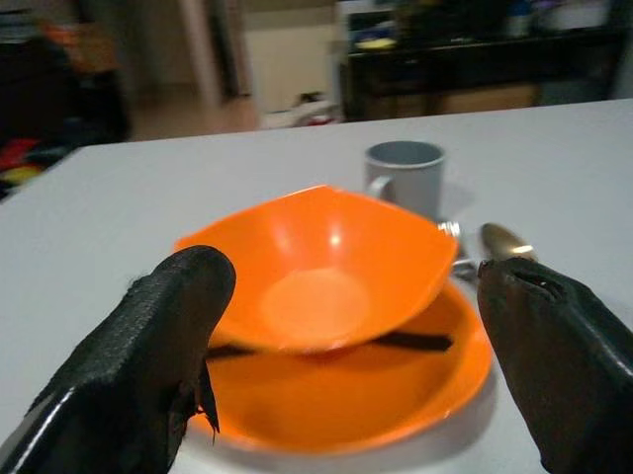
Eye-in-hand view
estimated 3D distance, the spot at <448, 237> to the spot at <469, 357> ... 8.1 centimetres
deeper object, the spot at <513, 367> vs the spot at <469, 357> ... The spot at <469, 357>
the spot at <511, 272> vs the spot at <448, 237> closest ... The spot at <511, 272>
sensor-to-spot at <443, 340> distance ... 26.9 centimetres
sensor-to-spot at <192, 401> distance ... 7.7 centimetres
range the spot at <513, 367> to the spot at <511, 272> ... 2.0 centimetres
